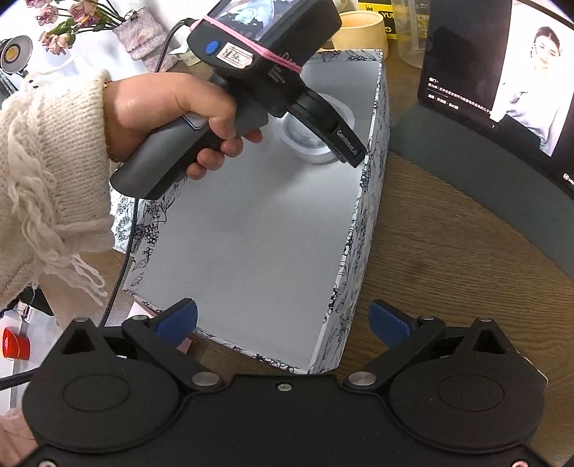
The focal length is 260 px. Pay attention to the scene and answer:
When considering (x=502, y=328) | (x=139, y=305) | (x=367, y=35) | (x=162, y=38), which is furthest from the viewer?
(x=162, y=38)

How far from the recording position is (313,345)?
0.215 meters

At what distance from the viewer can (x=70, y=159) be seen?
0.401ft

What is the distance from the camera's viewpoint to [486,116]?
20.8 cm

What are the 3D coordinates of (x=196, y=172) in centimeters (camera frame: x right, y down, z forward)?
(-6.5, -4.5, 18.7)

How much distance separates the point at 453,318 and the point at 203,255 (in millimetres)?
255

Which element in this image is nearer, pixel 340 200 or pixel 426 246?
pixel 426 246

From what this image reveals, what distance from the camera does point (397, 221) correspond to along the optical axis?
0.241 meters

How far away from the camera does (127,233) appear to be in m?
0.346

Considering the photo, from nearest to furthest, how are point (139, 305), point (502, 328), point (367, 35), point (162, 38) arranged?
1. point (502, 328)
2. point (139, 305)
3. point (367, 35)
4. point (162, 38)

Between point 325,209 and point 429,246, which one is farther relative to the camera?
point 325,209

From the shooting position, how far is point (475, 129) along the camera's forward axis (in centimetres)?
22.9

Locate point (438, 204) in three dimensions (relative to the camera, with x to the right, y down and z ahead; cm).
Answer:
(15.5, -2.8, 23.3)

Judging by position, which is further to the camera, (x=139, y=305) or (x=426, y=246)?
(x=139, y=305)

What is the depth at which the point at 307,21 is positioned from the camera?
115 mm

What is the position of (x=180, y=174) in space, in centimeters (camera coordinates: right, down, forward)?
(-7.7, -4.3, 18.3)

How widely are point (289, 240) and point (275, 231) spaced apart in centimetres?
1.8

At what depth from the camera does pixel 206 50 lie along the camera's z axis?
125mm

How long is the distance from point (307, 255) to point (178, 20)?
2.658 feet

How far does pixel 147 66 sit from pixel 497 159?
944 mm

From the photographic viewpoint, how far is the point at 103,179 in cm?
14.7

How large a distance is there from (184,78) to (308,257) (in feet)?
0.606

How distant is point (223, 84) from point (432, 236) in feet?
0.717
